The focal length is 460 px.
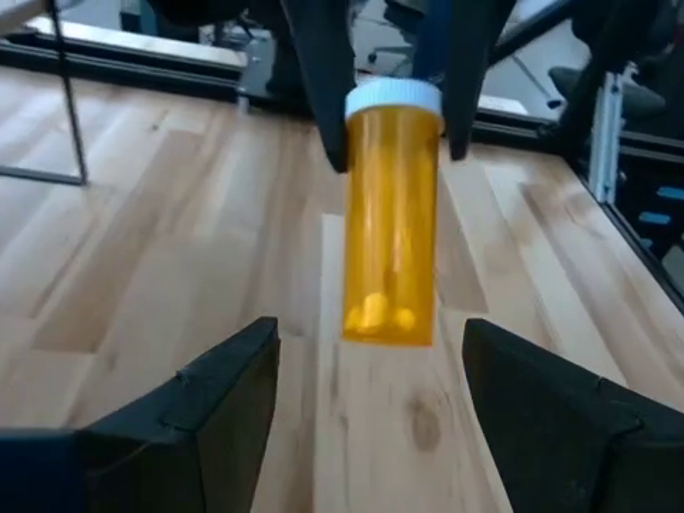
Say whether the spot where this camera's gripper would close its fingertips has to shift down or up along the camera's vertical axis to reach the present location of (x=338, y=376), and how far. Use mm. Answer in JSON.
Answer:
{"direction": "down", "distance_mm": 55}

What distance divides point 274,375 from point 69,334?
9.21 inches

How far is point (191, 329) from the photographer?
293 millimetres

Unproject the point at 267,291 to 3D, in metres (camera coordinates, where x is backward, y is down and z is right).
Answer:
(-0.332, 0.025, -0.054)

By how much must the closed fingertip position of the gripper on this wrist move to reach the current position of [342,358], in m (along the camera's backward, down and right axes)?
(-0.189, 0.046, -0.009)

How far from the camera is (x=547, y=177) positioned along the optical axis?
1.821 feet

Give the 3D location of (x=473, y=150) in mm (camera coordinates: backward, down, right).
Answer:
(-574, -132, 163)

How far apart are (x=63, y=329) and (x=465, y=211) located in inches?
14.04

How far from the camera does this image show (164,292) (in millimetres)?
313

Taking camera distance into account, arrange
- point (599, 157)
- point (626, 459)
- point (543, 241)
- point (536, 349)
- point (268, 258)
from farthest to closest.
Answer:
point (599, 157) > point (543, 241) > point (268, 258) > point (536, 349) > point (626, 459)

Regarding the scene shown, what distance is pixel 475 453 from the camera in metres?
0.26

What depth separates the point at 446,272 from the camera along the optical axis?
383mm

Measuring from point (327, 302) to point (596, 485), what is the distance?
0.27 metres

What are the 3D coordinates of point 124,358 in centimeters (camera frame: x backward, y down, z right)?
(-27.0, 6.0, -12.8)

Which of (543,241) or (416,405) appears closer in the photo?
(416,405)

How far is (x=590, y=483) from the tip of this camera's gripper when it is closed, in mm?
54

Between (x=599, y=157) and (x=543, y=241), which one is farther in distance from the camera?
(x=599, y=157)

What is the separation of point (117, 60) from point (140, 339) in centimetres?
42.9

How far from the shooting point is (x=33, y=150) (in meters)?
0.41

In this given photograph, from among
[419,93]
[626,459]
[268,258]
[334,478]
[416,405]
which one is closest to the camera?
[626,459]

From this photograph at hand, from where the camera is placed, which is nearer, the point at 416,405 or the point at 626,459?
the point at 626,459

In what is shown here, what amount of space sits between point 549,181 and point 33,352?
1.736 ft

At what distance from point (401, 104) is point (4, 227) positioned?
336 millimetres

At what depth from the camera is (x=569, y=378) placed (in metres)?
0.07

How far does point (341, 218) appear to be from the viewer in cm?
41.6

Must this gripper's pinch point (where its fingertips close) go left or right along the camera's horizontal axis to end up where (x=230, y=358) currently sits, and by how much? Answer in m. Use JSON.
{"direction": "left", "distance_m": 0.029}

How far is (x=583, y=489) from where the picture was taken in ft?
0.22
